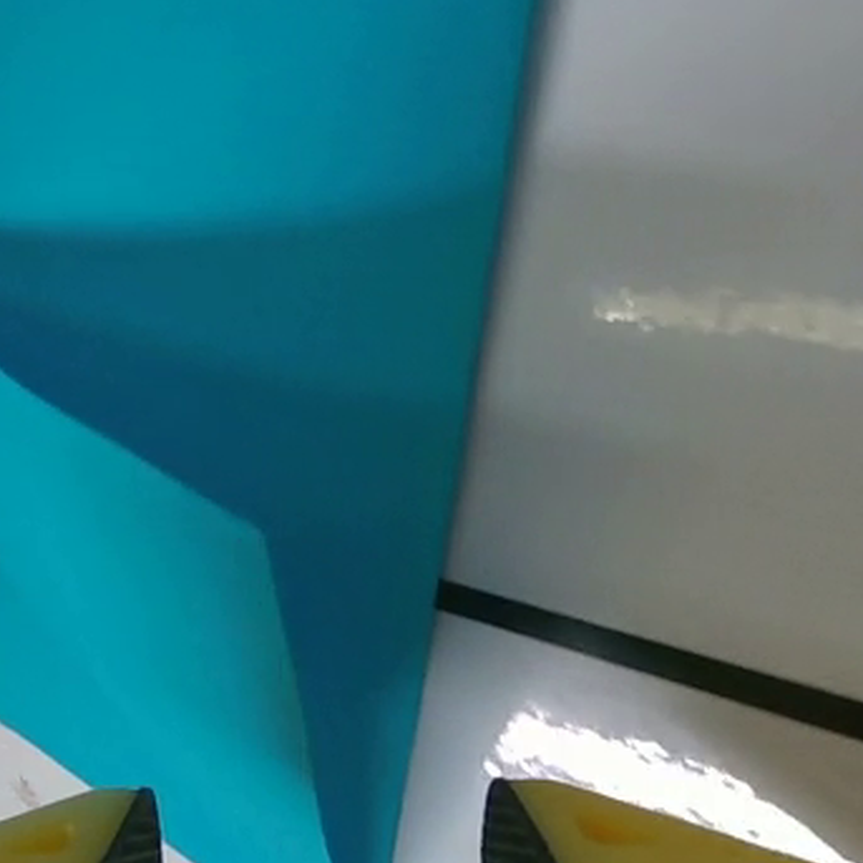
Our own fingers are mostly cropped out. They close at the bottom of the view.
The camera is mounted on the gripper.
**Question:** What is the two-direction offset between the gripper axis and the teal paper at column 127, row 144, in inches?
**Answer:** 1.0 inches left, then 2.0 inches up

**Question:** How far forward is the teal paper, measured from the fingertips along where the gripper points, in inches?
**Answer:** Roughly 2.8 inches

